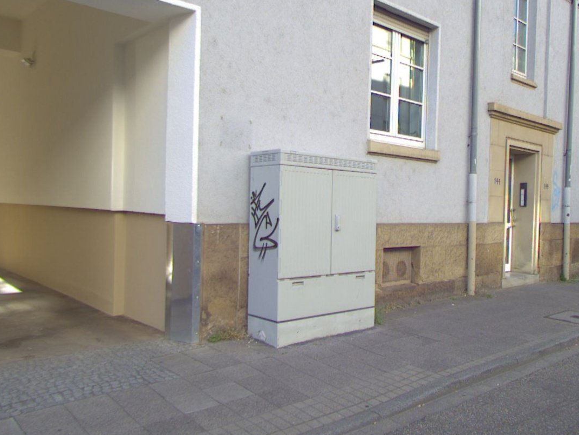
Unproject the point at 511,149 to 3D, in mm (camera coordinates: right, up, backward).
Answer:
(3814, 1126, -8959)

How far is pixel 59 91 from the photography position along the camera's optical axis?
25.5 ft

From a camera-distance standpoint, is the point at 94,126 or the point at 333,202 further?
the point at 94,126

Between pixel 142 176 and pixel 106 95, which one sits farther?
pixel 106 95

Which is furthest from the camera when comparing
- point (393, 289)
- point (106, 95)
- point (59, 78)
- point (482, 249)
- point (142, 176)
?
point (482, 249)

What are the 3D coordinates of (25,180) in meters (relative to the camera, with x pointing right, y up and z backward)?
(-4.32, 0.58, -9.11)

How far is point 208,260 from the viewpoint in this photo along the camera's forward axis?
17.2ft

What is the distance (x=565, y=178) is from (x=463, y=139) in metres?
3.75

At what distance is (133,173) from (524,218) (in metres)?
7.29

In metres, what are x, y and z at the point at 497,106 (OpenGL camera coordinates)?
(3.38, 1.72, -8.47)

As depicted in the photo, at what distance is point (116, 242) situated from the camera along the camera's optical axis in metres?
6.49

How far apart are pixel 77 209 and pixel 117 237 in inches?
51.7

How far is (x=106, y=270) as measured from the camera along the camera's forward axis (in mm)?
6673

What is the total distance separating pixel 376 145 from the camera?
667 centimetres

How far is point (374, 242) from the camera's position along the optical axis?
676 centimetres

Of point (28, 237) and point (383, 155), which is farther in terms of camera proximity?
point (28, 237)

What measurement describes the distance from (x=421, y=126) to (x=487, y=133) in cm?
148

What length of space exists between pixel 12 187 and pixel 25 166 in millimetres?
871

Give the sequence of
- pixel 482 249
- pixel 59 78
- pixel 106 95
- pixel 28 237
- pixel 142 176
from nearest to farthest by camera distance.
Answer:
pixel 142 176 < pixel 106 95 < pixel 59 78 < pixel 482 249 < pixel 28 237

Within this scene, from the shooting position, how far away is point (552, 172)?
32.8 feet

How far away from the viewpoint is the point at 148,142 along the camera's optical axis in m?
5.89

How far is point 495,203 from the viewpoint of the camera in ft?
28.5

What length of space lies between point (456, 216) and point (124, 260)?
4755mm
